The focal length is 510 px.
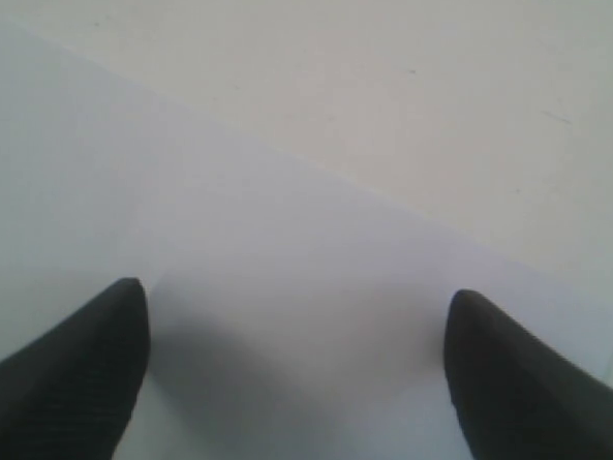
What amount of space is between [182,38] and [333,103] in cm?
4.7

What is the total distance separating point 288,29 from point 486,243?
0.271 ft

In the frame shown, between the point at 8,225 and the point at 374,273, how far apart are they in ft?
0.321

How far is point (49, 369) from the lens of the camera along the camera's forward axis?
0.263ft

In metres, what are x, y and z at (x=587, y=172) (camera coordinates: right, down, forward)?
(0.080, -0.016, 0.145)

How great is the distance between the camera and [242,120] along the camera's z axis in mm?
142

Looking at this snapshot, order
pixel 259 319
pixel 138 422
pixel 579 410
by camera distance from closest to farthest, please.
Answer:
pixel 579 410, pixel 138 422, pixel 259 319

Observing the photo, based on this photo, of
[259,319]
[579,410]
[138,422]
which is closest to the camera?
[579,410]

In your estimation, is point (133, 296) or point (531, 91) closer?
point (133, 296)

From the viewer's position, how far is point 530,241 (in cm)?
14.2

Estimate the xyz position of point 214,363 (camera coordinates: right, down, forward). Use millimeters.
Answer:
(-24, 34, 133)

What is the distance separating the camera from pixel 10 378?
0.077 metres

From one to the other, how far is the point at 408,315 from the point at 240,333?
0.148 feet

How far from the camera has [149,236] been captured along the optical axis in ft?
0.449

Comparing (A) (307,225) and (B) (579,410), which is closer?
(B) (579,410)

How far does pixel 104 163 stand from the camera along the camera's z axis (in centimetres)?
13.9

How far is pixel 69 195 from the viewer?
0.137m

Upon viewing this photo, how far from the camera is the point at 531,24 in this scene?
0.493ft

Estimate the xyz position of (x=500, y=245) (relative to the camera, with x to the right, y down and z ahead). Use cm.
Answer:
(5.3, 0.4, 14.1)

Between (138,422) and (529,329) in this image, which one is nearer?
(138,422)

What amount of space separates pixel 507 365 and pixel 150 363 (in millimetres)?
69

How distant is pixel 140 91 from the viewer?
142 mm

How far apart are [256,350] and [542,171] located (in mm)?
94
